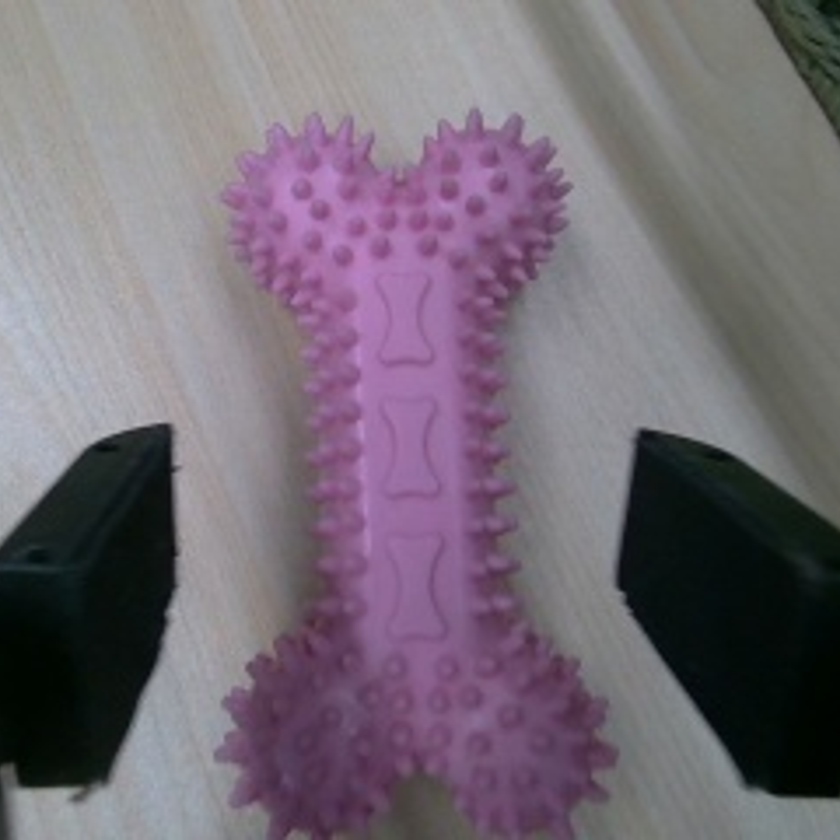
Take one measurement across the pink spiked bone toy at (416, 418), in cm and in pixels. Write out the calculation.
Real size ≈ 9.4 cm
Endpoints: (416, 166), (416, 768)
Size in the image = 768 − 166 = 602 px
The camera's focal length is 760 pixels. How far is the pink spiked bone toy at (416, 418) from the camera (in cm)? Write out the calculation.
Distance from the camera = focal length × real size ÷ size in the image = 760 × 9.4 ÷ 602 = 11.9 cm
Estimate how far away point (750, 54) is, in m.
0.157
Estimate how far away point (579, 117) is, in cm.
15.6
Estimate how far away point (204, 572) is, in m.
0.142
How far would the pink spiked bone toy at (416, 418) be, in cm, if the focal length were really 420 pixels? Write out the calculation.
Distance from the camera = focal length × real size ÷ size in the image = 420 × 9.4 ÷ 602 = 6.6 cm
